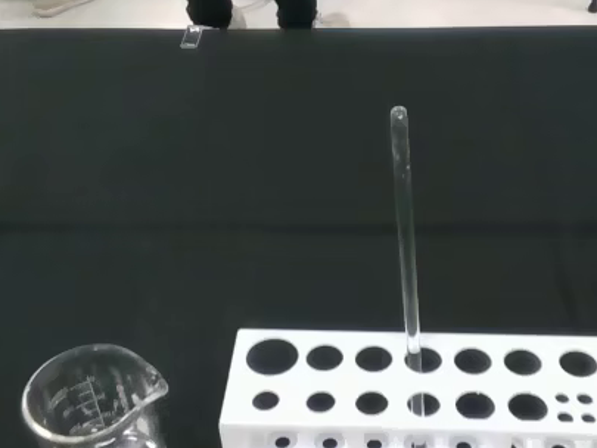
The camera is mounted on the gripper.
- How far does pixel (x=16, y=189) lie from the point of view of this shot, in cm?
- 80.9 centimeters
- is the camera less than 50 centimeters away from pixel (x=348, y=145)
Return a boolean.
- False
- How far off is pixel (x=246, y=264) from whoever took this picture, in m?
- 0.717 meters
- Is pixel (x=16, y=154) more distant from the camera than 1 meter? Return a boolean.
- False
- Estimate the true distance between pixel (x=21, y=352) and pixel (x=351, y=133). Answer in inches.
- 14.1 inches
